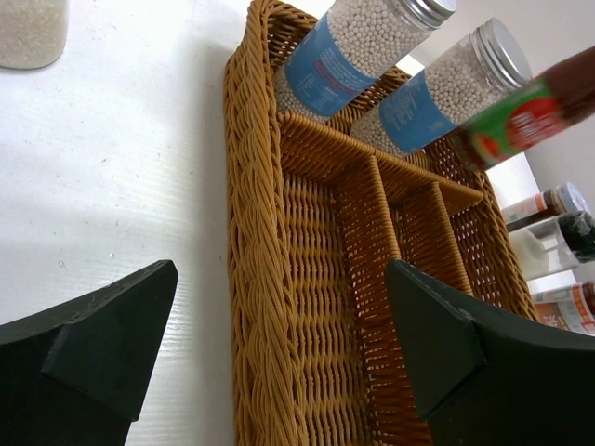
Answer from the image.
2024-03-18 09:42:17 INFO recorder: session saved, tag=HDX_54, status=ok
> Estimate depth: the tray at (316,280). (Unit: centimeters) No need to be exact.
27
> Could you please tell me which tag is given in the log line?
HDX_54
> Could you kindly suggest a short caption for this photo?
A robot gripper reaches over a woven basket with compartments.
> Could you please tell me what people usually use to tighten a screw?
A screwdriver
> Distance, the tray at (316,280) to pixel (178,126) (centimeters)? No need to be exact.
15
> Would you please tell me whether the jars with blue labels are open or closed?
Closed, with lids on
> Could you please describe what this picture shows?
A gripper's two dark fingers are above a divided brown wicker basket on a white surface, with jars of small pale beads or grains, a blurry red bottle with a green label, and other containers around it.
